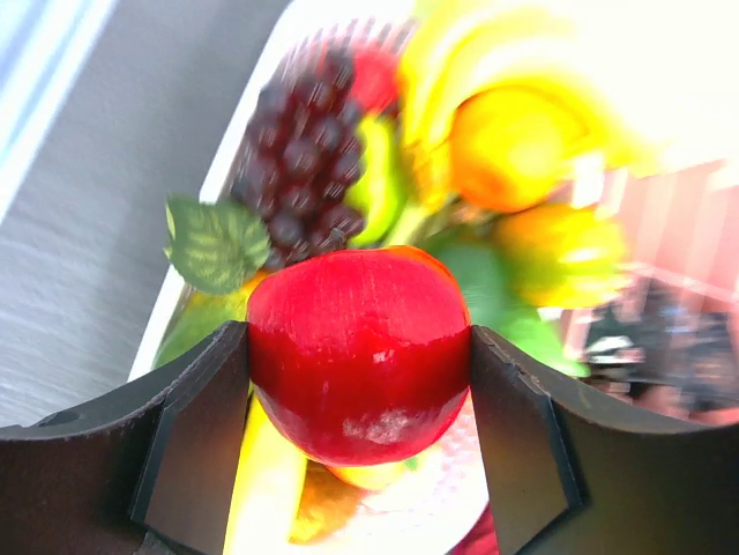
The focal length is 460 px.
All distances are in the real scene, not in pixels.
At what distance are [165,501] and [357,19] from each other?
0.976ft

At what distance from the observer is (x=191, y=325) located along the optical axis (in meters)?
0.242

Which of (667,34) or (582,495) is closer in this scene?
(582,495)

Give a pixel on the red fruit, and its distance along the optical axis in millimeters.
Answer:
(360, 360), 121 millimeters

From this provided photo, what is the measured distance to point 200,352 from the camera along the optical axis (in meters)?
0.116

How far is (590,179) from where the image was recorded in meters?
0.324

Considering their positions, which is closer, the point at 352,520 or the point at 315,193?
the point at 315,193

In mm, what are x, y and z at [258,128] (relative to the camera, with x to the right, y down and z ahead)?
(-59, -79, 235)

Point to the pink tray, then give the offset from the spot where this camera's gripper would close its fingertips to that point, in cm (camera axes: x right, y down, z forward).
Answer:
(676,213), offset (28.7, -8.0, 26.7)

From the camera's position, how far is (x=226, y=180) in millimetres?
258

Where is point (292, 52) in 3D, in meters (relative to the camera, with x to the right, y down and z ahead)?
(-0.046, -0.135, 0.268)

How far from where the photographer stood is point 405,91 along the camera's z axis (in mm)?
255

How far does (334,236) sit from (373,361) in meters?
0.156

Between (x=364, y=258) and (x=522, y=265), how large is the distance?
0.149 meters

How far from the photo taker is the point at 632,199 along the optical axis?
0.394 meters

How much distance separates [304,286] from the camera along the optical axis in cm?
13.4

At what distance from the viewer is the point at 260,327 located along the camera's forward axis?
0.134 meters

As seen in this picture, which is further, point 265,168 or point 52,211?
point 52,211

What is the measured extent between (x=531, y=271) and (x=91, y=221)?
0.295 meters
